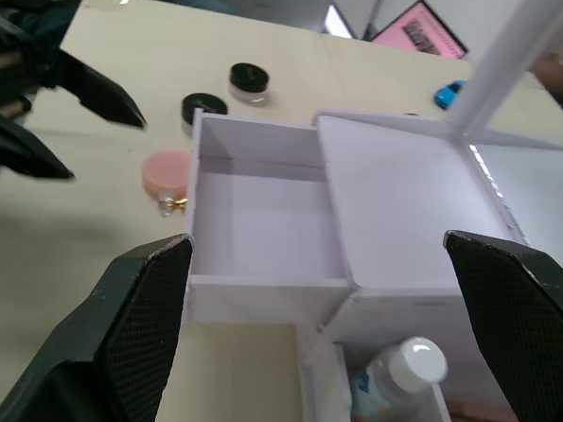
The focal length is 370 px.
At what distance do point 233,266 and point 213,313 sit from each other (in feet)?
0.126

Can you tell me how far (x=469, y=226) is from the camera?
243mm

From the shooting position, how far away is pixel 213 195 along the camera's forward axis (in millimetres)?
269

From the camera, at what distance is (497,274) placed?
0.078m

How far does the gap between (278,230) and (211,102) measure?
0.229 m

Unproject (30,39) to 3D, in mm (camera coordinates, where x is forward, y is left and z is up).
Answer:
(237, 160, 110)

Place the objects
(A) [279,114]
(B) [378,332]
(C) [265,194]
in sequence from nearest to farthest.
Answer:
(B) [378,332], (C) [265,194], (A) [279,114]

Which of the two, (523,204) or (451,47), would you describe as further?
(451,47)

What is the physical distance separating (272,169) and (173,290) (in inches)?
8.69

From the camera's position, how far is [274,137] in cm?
28.3

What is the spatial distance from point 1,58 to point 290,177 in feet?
0.661

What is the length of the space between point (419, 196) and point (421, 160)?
0.142 feet

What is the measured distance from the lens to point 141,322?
67mm

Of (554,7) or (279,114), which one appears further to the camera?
(279,114)

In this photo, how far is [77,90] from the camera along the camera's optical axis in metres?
0.269

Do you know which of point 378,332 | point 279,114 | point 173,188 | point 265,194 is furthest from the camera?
point 279,114

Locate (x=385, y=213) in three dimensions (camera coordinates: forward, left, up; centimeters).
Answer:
(23.3, -6.6, -0.1)

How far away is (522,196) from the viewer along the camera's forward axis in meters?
0.268

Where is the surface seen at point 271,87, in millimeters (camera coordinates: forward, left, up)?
(523, 14, 174)

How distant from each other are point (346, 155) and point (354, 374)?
14.7cm

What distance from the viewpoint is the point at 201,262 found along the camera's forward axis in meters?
0.233

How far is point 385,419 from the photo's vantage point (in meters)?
0.211

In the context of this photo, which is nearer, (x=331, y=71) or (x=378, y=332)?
(x=378, y=332)
